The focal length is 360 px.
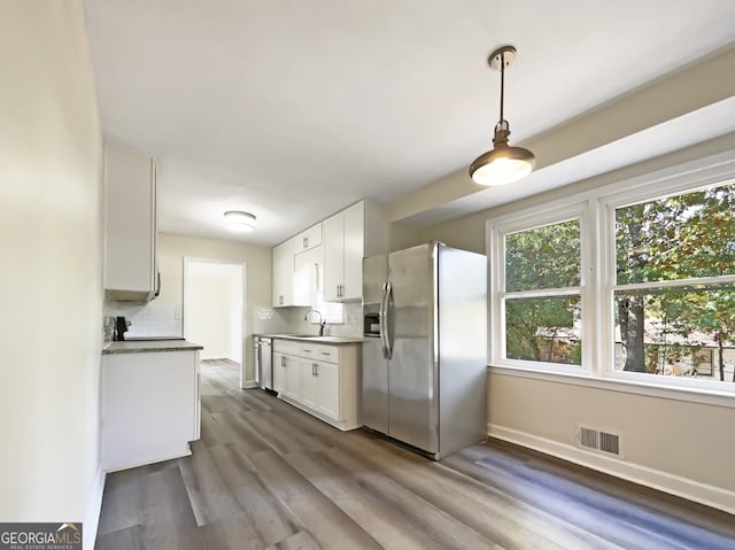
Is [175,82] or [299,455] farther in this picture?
[299,455]

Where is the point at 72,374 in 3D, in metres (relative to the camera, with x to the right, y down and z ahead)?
(-1.18, 0.40, 1.42)

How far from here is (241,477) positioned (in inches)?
101

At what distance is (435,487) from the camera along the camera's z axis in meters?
2.41

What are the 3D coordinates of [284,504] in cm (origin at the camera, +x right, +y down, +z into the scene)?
(-52, 142, 220)

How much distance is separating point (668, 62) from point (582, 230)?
1335mm

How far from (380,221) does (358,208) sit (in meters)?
0.29

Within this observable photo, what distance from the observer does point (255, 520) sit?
6.66 feet

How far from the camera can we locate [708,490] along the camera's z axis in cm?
216

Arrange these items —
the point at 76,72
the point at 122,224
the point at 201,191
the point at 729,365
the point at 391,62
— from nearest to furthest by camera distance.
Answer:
the point at 76,72 < the point at 391,62 < the point at 729,365 < the point at 122,224 < the point at 201,191

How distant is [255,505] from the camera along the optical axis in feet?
7.17

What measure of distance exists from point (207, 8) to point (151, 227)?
1880 mm

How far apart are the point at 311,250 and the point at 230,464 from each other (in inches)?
116

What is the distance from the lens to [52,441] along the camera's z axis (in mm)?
1083

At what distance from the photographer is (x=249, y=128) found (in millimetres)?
2477

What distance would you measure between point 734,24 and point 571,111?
761 millimetres

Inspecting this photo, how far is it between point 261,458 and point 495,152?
2.83 meters

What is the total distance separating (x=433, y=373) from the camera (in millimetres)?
2930

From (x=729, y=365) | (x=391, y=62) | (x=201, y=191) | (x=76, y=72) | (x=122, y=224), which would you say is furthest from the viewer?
(x=201, y=191)

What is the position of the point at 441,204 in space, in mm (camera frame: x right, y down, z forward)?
(716, -677, 3432)

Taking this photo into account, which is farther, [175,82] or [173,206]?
[173,206]

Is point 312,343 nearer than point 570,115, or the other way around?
point 570,115

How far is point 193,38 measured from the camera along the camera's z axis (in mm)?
1684
